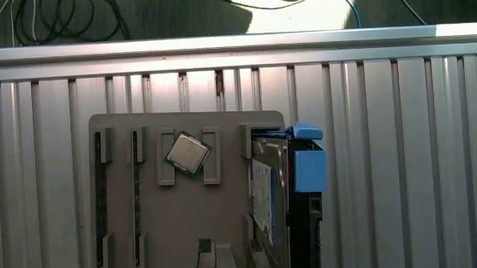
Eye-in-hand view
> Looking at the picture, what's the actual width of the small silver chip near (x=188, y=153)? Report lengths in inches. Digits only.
1.4
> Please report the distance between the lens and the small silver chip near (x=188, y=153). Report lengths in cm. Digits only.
34.9
